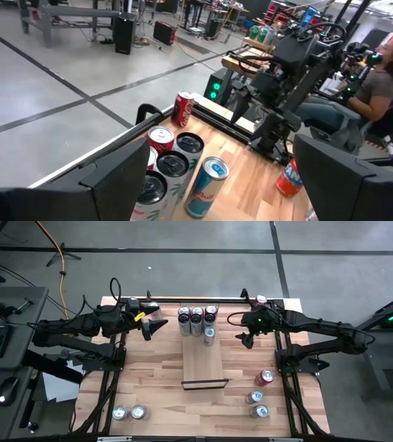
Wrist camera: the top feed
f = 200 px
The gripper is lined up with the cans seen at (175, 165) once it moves 2 inches to the left and 5 inches down.
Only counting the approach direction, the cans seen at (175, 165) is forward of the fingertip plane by 7 inches.
